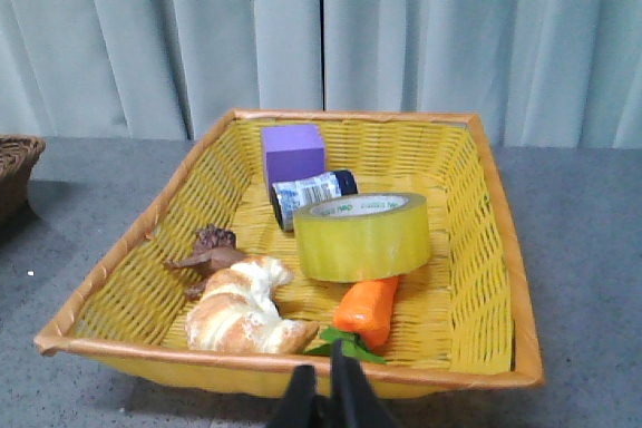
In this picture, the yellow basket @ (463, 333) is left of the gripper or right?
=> right
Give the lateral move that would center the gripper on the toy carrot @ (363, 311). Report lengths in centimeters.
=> 2.6 centimeters to the right
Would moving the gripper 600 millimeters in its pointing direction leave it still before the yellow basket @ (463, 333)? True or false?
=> false
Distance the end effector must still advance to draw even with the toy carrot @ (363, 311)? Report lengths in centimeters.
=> 23.5 centimeters
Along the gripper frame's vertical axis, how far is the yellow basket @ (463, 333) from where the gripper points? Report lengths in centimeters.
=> 11.7 centimeters down
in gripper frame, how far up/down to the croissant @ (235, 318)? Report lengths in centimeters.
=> 9.1 centimeters down
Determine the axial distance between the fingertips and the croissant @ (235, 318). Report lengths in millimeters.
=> 217 millimeters
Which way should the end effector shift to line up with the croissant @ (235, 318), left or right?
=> left
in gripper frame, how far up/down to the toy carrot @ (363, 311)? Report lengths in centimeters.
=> 9.5 centimeters down
